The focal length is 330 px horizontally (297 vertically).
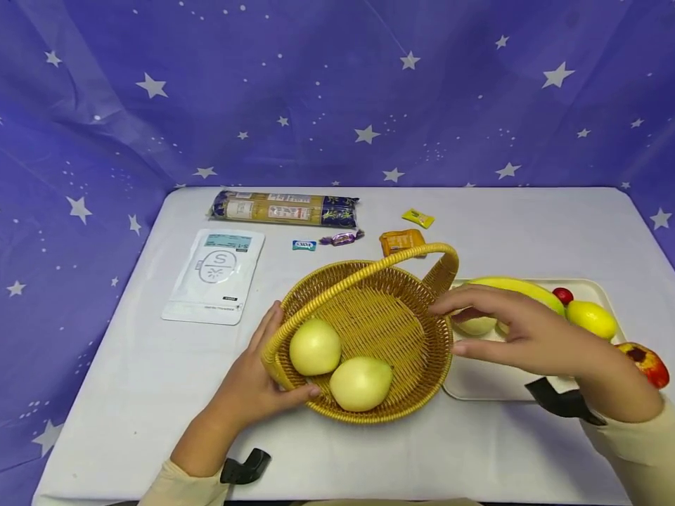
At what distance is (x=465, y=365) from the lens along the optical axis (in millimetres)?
519

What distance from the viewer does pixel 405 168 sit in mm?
683

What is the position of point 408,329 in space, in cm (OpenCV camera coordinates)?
(11.7, 13.9, 53.2)

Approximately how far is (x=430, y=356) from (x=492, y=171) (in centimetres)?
44.6

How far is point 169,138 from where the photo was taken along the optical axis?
2.003 ft

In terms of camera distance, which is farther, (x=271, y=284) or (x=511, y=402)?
(x=271, y=284)

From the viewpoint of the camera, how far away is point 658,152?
605 mm

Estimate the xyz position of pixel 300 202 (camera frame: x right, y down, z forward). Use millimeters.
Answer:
(-74, -114, 674)

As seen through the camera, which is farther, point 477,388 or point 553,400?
point 477,388

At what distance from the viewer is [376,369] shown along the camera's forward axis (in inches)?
17.30

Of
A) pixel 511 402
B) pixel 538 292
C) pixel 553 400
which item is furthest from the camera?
pixel 538 292

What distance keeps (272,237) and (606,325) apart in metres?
0.58

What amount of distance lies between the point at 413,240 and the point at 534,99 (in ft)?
1.10

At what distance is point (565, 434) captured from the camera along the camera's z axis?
0.44 m

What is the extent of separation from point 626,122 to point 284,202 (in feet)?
2.15

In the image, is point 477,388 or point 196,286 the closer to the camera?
point 477,388

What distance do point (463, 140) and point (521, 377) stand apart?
1.548ft

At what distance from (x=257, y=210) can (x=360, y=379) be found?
1.333ft

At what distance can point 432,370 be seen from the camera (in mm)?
495

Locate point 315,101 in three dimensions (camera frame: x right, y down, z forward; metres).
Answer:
(-0.036, -0.282, 0.556)

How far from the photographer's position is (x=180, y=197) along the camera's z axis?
0.73 m

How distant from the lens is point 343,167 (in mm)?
681

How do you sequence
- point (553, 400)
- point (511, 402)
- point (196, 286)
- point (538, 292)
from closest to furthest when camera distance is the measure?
point (553, 400) → point (511, 402) → point (538, 292) → point (196, 286)
